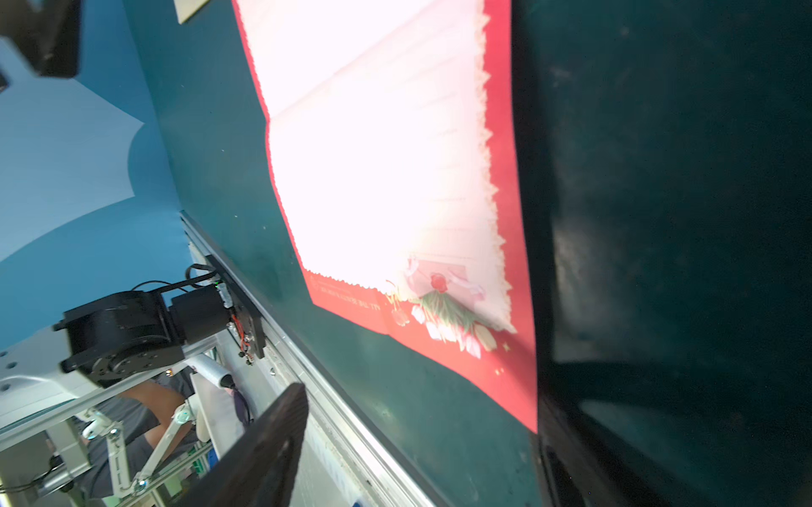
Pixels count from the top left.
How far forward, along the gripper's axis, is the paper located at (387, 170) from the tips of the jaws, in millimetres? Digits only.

49

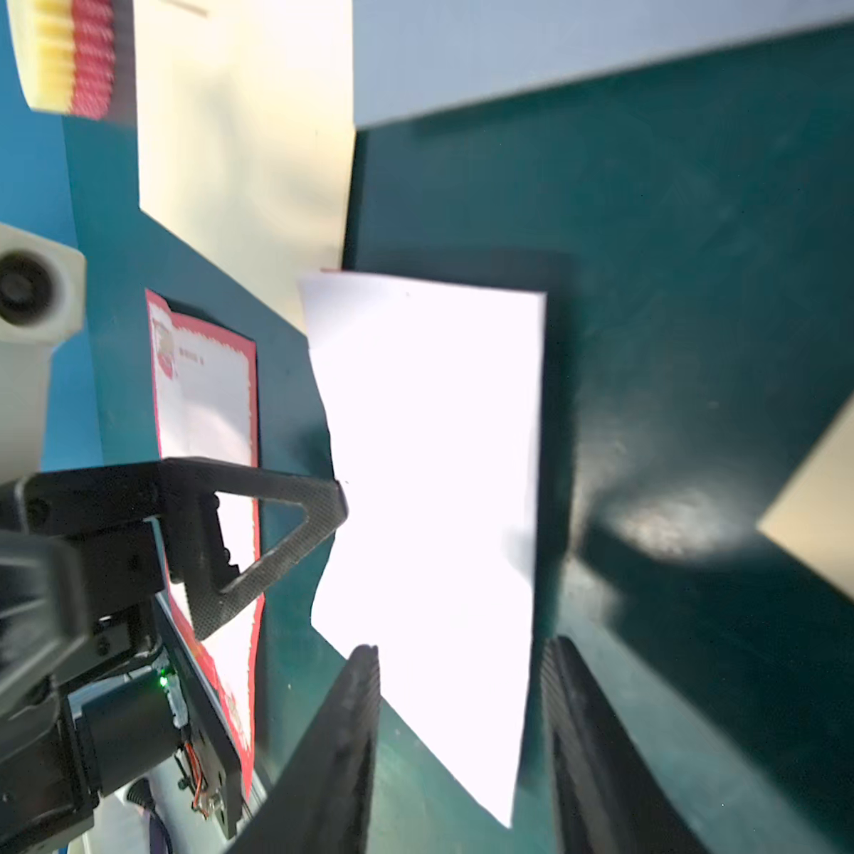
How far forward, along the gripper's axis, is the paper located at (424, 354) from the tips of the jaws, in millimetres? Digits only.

57

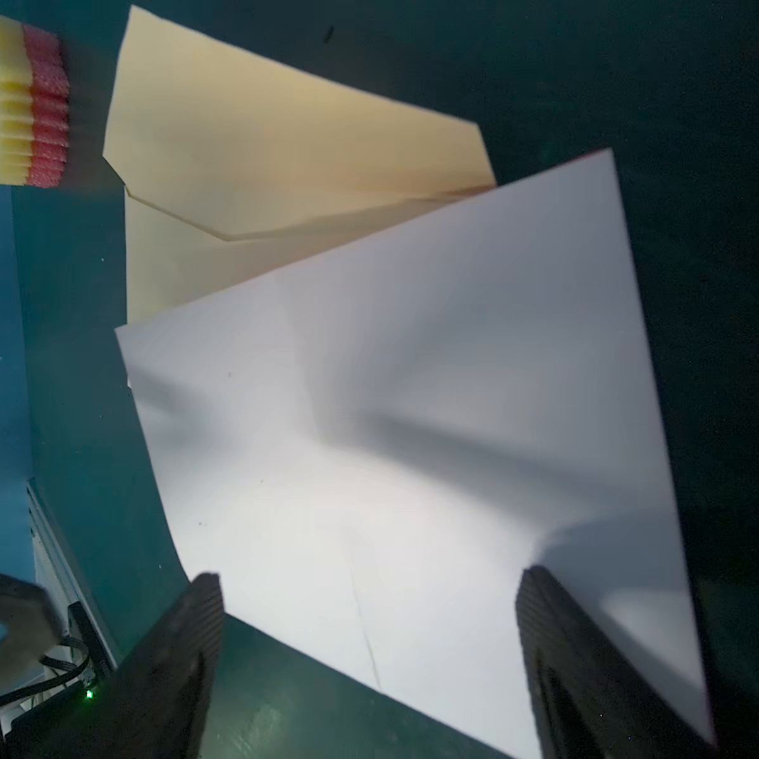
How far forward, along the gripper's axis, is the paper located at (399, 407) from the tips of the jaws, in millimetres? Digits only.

34

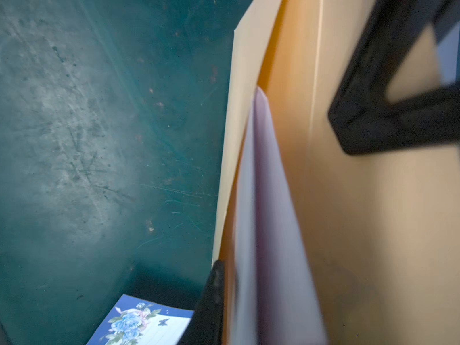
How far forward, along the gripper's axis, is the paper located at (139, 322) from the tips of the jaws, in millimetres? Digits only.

37

